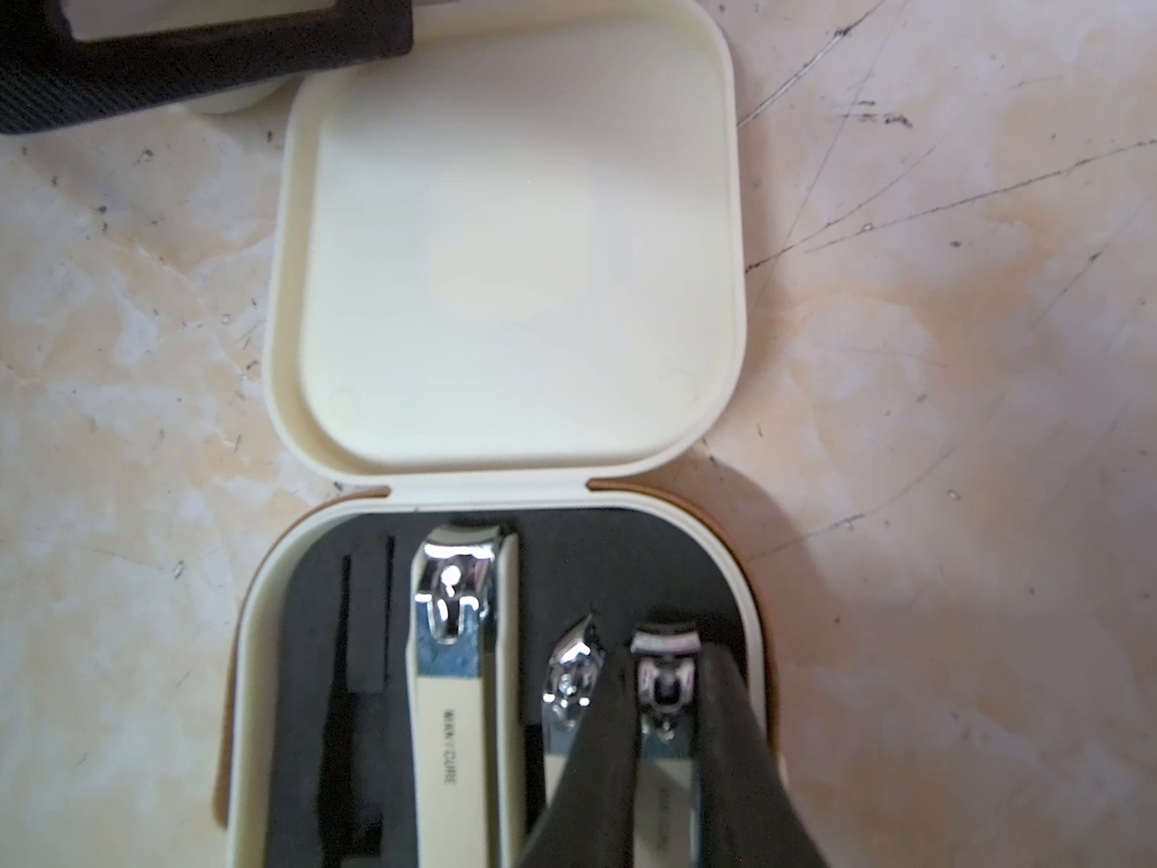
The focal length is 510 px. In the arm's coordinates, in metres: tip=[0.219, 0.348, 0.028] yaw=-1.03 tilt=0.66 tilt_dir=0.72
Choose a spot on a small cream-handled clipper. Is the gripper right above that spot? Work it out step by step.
Small cream-handled clipper: pixel (663, 667)
Where the gripper would land: (659, 699)
Gap right in the image ≈ 0.002 m
Gap up in the image ≈ 0.007 m
Image right, in the arm's axes = (cos(yaw), sin(yaw)) = (cos(-1.03), sin(-1.03)) = (0.515, -0.857)
Image up, in the arm's axes = (-sin(yaw), cos(yaw)) = (0.857, 0.515)
Move = gap right × image right + gap up × image up = 0.002 × (0.515, -0.857) + 0.007 × (0.857, 0.515) = (0.007, 0.002) m
Goal = tip + move = (0.219, 0.348) + (0.007, 0.002) = (0.226, 0.350) m
Distance to move = √(0.007² + 0.002²) = 0.007 m
Lined up (within 0.02 m)? 0.007 < 0.02, so yes
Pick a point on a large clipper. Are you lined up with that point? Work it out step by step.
Large clipper: pixel (453, 667)
Where the gripper would land: (659, 699)
Gap right in the image ≈ -0.044 m
Gap up in the image ≈ 0.002 m
Image right, in the arm's axes = (cos(yaw), sin(yaw)) = (cos(-1.03), sin(-1.03)) = (0.515, -0.857)
Image up, in the arm's axes = (-sin(yaw), cos(yaw)) = (0.857, 0.515)
Move = gap right × image right + gap up × image up = -0.044 × (0.515, -0.857) + 0.002 × (0.857, 0.515) = (-0.021, 0.039) m
Goal = tip + move = (0.219, 0.348) + (-0.021, 0.039) = (0.198, 0.387) m
Distance to move = √((-0.021)² + 0.039²) = 0.044 m
Lined up (within 0.02 m)? 0.044 ≥ 0.02, so no
